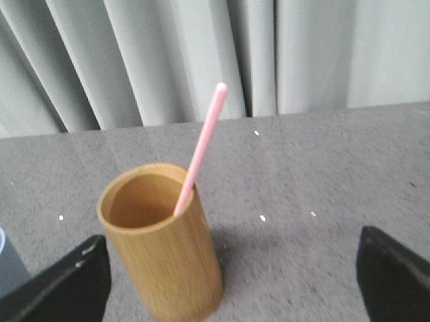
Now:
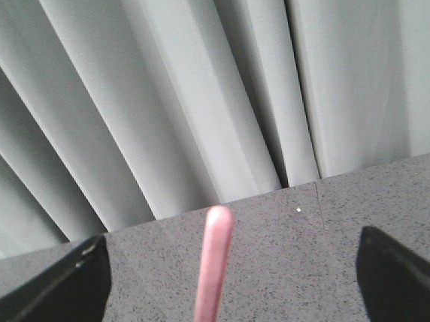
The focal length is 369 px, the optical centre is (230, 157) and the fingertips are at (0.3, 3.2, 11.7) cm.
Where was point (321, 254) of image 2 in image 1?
[266, 161]
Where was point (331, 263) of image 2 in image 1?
[271, 167]
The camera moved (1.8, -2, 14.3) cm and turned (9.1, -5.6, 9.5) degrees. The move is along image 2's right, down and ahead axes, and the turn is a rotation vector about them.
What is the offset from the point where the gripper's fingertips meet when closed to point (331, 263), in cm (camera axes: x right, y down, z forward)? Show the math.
Same point in image 1: (271, 167)
Lens distortion: small
Without the rotation = (271, 167) rotated by (-9.1, 5.6, -9.5) degrees = (315, 217)
Shift in y = 217 - 263 = -46 px
Pixels from centre = 217 - 157 = 60 px
Depth = (focal length · move down - pixels from centre · move ahead) / shift = (369 · (-2) - 60 · 14.3) / (-46) = (-738 - 858) / (-46) = -1596 / (-46) = 34.7 cm
Right of the camera = (x - centre x) · depth / focal length = (331 - 230) · 34.7 / 369 = 9.5 cm
Down from the camera = (y - centre y) · depth / focal length = (263 - 157) · 34.7 / 369 = 10.0 cm
From the fingertips = (right, down, depth) - fingertips = (9.5, 10.0, 34.7) - (0.3, 3.2, 11.7) = (9.2, 6.8, 23.0) cm
Between the fingers? no
